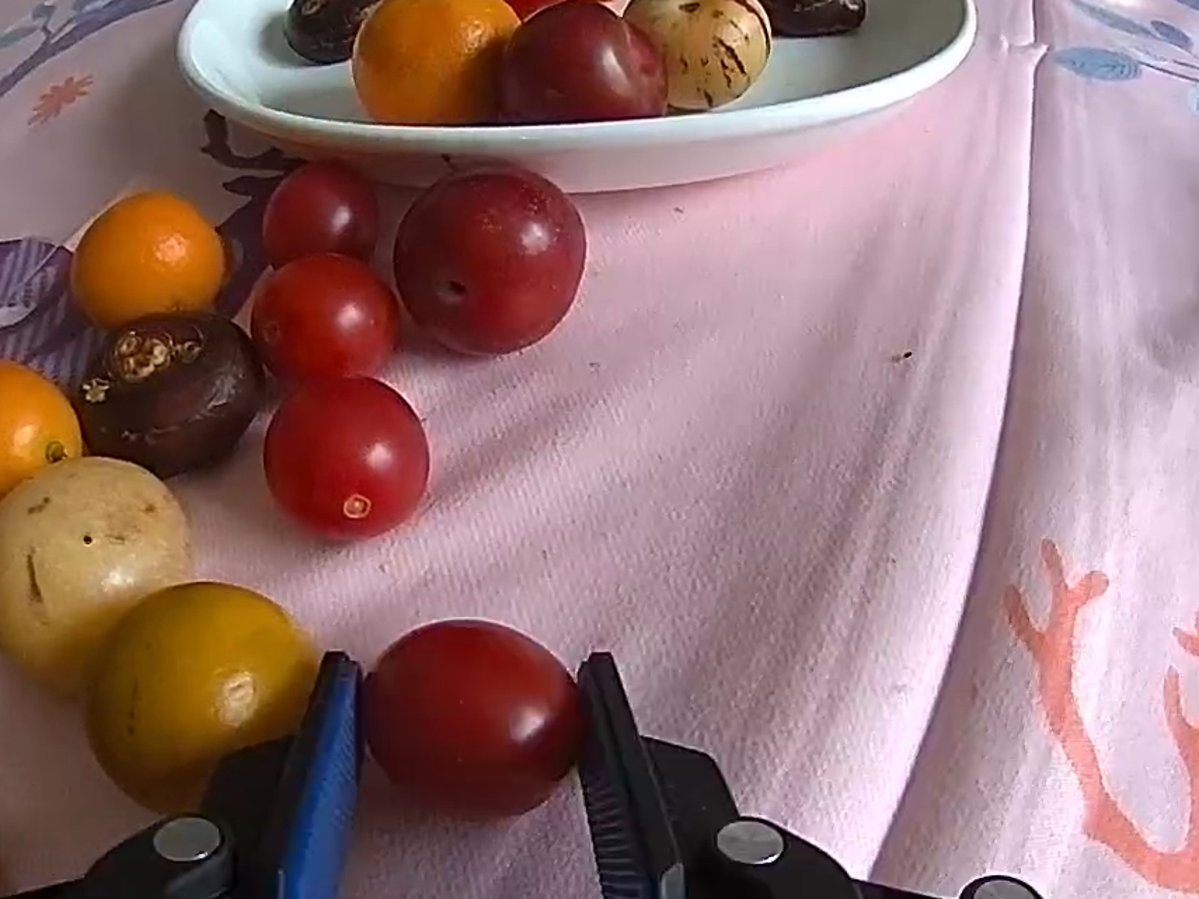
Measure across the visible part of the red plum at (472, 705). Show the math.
Real size ≈ 2.7 cm
Edge pixels: (472, 620), (472, 818)
Apparent size = 818 - 620 = 198 px
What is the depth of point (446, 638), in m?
0.12
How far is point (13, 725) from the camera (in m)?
0.14
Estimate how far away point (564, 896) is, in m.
0.11
